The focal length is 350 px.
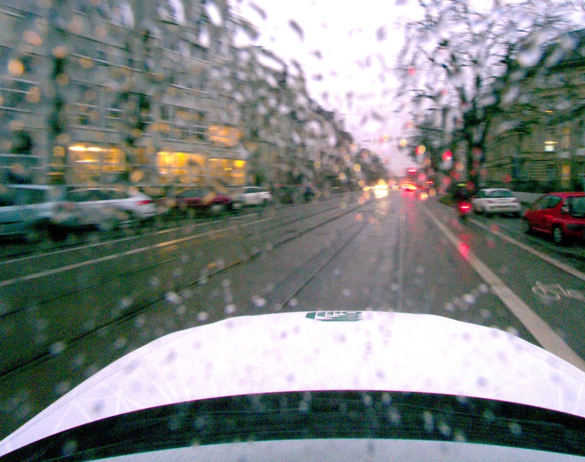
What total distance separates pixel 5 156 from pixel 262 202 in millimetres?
13856

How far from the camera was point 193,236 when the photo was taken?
10.4 m

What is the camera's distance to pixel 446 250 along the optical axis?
7.82 meters

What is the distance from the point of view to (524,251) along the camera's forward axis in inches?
313

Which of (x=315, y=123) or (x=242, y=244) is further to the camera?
(x=315, y=123)

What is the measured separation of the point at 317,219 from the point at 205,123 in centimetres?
2085

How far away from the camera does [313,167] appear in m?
58.1

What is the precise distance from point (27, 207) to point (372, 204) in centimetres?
2006

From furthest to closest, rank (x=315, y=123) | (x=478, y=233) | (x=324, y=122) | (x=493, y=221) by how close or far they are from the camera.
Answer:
(x=324, y=122)
(x=315, y=123)
(x=493, y=221)
(x=478, y=233)

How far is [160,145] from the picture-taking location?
2835 cm

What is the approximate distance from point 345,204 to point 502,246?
17833mm

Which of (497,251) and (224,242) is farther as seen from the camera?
(224,242)

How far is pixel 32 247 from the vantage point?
9.08 meters

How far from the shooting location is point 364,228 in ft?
38.6

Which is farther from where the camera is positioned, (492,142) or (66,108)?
(492,142)

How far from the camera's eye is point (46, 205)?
10180 millimetres

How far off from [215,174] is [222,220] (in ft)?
74.4

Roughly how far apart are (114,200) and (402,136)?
2532 inches

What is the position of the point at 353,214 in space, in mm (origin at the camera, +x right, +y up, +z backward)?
(3072, 806, -16946)

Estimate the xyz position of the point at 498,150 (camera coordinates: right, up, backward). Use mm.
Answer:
(32523, 12281, -50043)

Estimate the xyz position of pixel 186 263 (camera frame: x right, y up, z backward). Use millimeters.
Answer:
(-2007, -581, -7154)

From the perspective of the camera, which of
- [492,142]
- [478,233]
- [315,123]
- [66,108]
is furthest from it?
[315,123]

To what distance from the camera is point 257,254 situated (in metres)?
7.67
